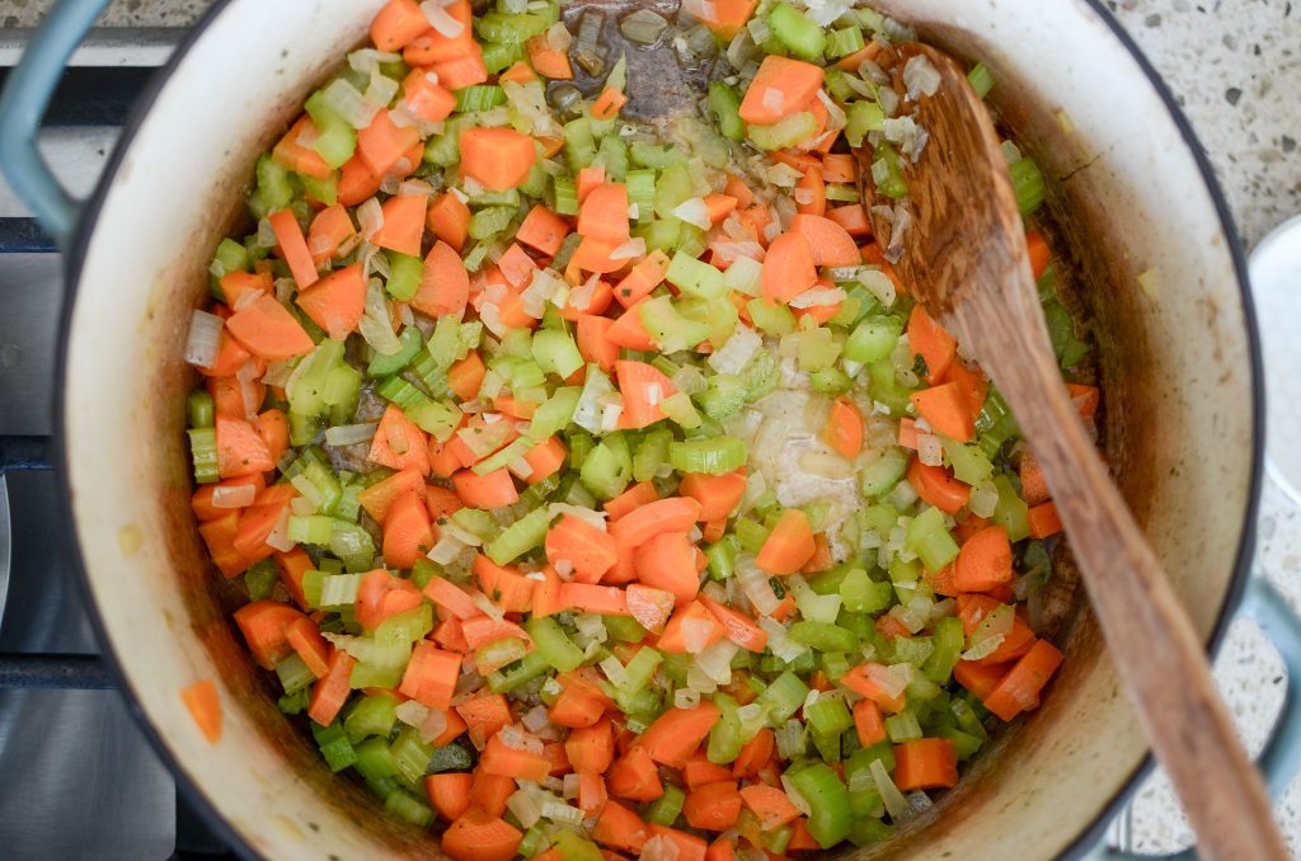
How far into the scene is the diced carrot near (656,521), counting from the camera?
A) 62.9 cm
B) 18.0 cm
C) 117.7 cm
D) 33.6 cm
D) 33.6 cm
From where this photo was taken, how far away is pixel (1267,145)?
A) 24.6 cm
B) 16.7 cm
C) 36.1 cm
C) 36.1 cm
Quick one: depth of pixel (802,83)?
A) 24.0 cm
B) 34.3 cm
B) 34.3 cm
